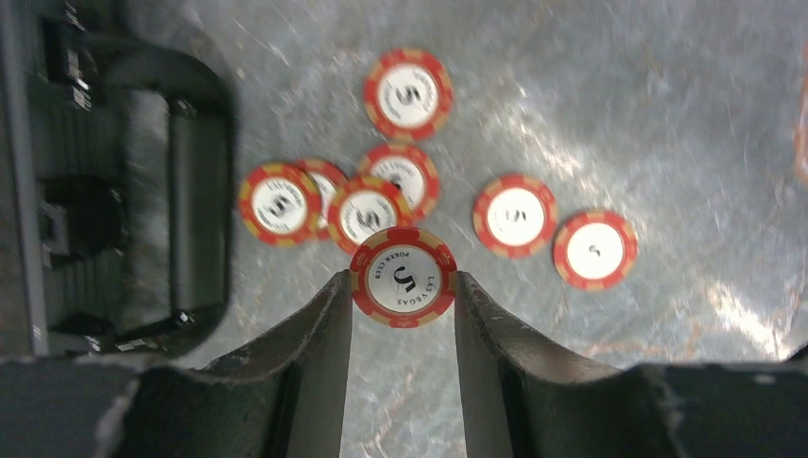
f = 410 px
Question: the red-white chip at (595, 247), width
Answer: To fit around the red-white chip at (595, 247), the fingers should spread 1.6 inches.

